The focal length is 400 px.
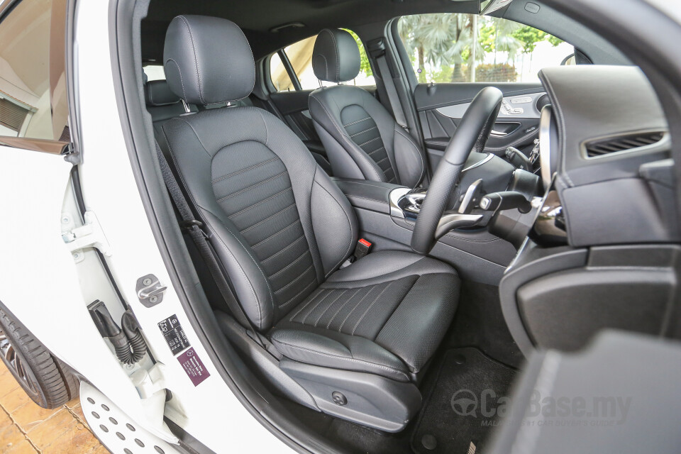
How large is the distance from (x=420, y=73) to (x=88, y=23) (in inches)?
88.7

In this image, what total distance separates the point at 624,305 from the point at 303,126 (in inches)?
104

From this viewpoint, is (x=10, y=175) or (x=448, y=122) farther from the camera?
(x=448, y=122)

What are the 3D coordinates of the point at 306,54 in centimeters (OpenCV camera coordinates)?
(-23, -116, 267)

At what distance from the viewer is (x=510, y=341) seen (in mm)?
1421

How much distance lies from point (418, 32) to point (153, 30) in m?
1.58

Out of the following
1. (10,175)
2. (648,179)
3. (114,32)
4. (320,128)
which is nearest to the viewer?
(648,179)

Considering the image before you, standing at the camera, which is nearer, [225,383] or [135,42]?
[135,42]

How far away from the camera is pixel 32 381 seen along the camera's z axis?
1.42 meters

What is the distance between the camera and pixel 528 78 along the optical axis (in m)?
2.30

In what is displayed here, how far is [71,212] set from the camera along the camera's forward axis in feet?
3.02

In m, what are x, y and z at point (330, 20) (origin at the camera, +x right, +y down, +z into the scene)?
(-0.06, -1.24, 2.39)

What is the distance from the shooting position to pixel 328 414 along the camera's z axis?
116cm

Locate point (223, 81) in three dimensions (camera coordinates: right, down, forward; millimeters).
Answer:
(-331, -414, 1128)

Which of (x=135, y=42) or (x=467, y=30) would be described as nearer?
(x=135, y=42)

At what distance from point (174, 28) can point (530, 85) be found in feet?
6.50

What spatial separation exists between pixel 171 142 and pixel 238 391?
69 cm

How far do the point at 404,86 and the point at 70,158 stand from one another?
213 centimetres

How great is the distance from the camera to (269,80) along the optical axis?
2.93 meters

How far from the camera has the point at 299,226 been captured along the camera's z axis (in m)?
1.34

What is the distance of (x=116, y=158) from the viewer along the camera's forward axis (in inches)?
34.0

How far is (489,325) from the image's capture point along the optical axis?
4.80 ft

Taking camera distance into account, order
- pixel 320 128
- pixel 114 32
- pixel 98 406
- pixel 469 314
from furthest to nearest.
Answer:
pixel 320 128 > pixel 469 314 > pixel 98 406 > pixel 114 32
